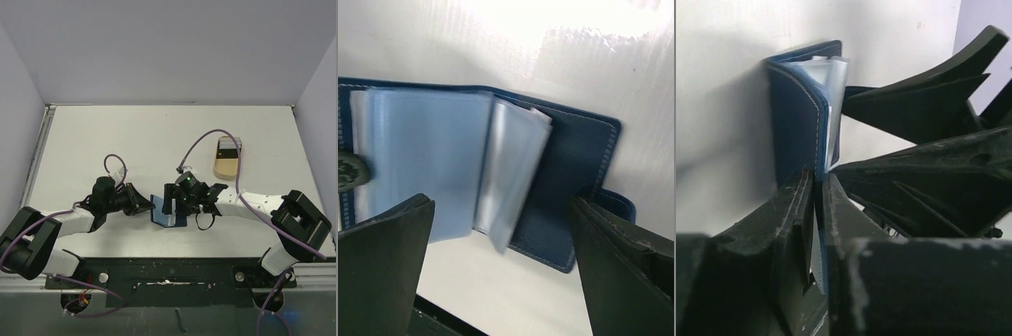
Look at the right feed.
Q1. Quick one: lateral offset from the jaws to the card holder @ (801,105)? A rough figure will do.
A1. left 9 mm

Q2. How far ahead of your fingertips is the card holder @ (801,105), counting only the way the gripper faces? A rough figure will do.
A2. approx. 38 mm

